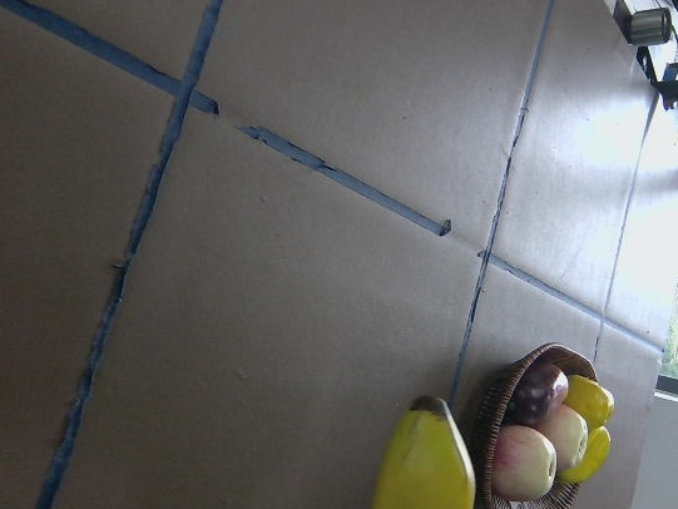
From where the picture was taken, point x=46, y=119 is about 0.303 m away.
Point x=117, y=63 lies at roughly 0.325 m from the camera.
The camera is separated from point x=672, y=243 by 1.162 m.
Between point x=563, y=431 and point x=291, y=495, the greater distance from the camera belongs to point x=563, y=431.
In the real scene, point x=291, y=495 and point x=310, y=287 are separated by 0.165 m, point to point.
